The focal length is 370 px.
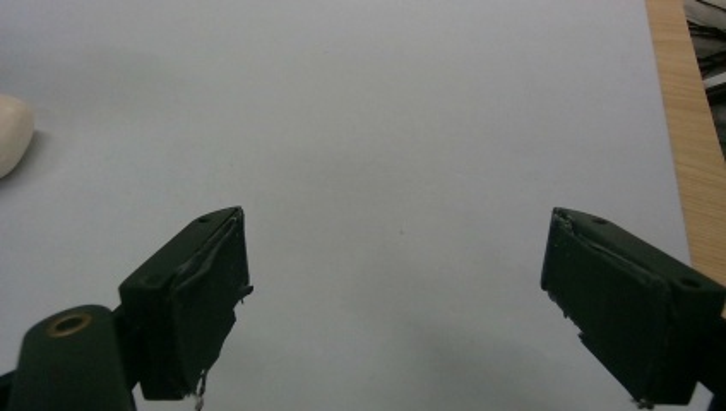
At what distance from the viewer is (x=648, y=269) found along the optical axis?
6.8cm

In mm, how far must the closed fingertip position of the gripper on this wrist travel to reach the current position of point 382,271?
47

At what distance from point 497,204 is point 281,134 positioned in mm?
115

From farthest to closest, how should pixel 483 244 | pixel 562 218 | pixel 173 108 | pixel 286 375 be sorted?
pixel 173 108 > pixel 483 244 > pixel 286 375 > pixel 562 218

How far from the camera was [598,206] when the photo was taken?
17.3 cm

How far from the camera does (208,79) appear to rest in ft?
0.739

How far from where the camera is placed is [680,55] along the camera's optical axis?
0.261m

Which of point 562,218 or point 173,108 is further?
point 173,108

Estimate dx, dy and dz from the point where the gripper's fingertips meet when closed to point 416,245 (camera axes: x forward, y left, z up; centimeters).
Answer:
(4.9, -1.5, -1.1)

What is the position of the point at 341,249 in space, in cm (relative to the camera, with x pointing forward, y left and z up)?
(16.0, 0.9, -1.9)

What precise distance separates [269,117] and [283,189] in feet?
0.169

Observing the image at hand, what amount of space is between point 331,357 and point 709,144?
0.235 metres

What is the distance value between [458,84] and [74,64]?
0.244m

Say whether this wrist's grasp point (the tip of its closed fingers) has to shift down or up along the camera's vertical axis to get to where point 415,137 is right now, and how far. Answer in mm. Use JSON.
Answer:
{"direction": "up", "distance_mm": 42}

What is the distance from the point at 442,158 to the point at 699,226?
0.124 meters

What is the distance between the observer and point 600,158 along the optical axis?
189 millimetres

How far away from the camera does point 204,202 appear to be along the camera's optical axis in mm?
173

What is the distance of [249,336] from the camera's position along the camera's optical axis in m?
0.140

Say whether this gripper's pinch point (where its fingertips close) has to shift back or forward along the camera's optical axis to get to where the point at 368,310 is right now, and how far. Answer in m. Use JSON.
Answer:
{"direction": "forward", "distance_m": 0.033}

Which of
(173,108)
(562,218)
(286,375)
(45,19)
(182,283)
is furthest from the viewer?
(45,19)

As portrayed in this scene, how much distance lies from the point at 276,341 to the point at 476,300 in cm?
7.9

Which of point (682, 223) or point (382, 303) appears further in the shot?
point (682, 223)

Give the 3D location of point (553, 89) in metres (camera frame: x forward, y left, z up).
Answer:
(0.220, -0.114, 0.068)

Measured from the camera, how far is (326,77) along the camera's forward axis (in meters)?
0.226

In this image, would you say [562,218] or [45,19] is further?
[45,19]

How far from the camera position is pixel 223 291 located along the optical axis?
82 mm

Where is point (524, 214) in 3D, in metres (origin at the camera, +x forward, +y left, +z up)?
(0.170, -0.074, -0.005)
